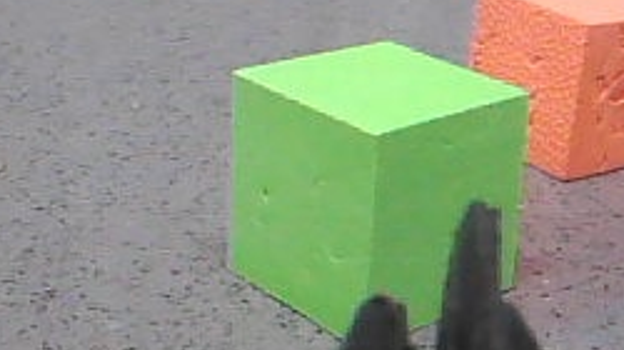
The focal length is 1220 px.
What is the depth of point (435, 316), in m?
0.337
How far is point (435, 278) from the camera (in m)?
0.332
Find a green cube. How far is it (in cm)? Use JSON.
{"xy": [368, 146], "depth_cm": 30.4}
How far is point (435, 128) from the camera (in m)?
0.316
